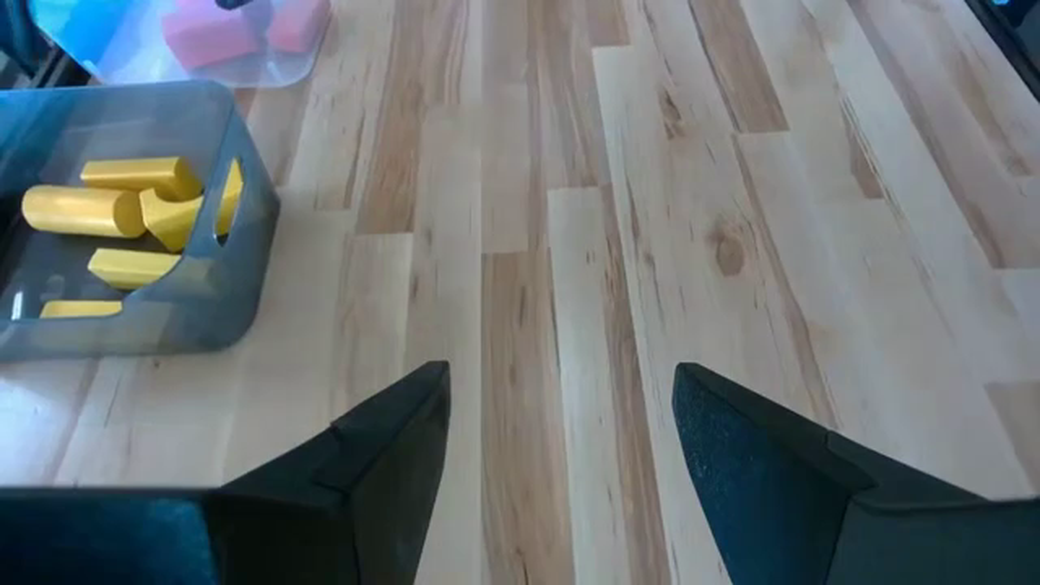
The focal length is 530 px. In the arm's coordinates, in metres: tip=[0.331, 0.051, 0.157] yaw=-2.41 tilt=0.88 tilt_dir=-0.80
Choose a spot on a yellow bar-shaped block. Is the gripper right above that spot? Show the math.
Yellow bar-shaped block: at (62, 210)
Spot straight below the gripper: (563, 514)
Error right in the picture ≈ -0.303 m
Error up in the picture ≈ 0.171 m
Picture right, in the arm's axes = (cos(yaw), sin(yaw)) = (cos(-2.41), sin(-2.41)) = (-0.744, -0.668)
Picture up, in the arm's axes = (-sin(yaw), cos(yaw)) = (0.668, -0.744)
Move = error right × picture right + error up × picture up = -0.303 × (-0.744, -0.668) + 0.171 × (0.668, -0.744) = (0.340, 0.075) m
Goal = tip + move = (0.331, 0.051) + (0.340, 0.075) = (0.671, 0.126) m
Length of the move = √(0.340² + 0.075²) = 0.348 m
Lined up (within 0.02 m)? 0.348 ≥ 0.02, so no
